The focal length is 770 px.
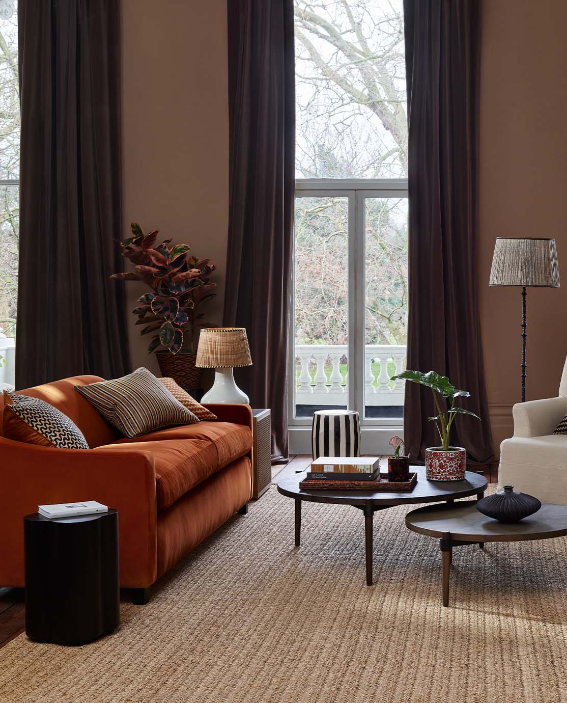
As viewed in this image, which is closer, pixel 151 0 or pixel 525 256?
pixel 525 256

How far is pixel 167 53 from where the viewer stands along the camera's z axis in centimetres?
598

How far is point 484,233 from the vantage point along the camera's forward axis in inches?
228

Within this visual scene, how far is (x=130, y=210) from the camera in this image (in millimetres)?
6051

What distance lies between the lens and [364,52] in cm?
600

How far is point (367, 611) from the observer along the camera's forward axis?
285cm

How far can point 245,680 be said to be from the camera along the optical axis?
230 cm

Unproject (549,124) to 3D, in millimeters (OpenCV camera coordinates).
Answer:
(1976, -1682, 5707)

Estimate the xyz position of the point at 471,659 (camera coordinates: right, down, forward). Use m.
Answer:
(0.59, 0.97, 2.42)

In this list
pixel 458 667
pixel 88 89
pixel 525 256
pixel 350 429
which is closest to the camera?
pixel 458 667

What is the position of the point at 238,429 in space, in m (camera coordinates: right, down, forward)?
(-0.24, 0.43, 4.21)

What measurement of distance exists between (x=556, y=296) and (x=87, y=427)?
146 inches

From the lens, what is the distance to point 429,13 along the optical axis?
5.68m

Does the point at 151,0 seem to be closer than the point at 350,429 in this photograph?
No

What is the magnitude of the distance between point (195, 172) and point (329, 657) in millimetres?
4326

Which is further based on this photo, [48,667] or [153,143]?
[153,143]

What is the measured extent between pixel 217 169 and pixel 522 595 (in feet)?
13.3

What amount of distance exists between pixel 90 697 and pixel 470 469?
381 cm

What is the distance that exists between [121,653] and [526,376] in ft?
13.2

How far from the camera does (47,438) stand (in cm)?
303

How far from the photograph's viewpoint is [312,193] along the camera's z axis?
20.1 ft

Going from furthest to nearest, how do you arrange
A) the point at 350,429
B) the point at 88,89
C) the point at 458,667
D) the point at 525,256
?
the point at 88,89, the point at 525,256, the point at 350,429, the point at 458,667

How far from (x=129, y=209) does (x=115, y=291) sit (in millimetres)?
665
